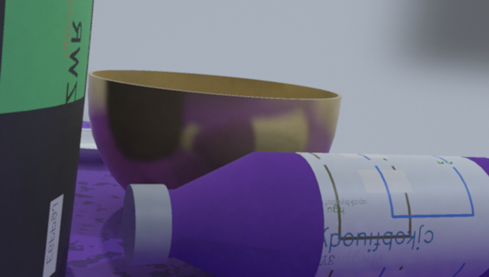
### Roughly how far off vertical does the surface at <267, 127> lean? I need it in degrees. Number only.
5

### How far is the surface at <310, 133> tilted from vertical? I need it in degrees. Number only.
5

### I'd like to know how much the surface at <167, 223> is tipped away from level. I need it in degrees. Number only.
71

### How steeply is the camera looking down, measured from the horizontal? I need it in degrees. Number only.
9

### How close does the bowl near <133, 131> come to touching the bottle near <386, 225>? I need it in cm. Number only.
1.1

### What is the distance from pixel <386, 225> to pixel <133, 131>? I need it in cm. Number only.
12.2

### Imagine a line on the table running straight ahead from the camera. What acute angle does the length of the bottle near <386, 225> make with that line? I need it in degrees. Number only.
69

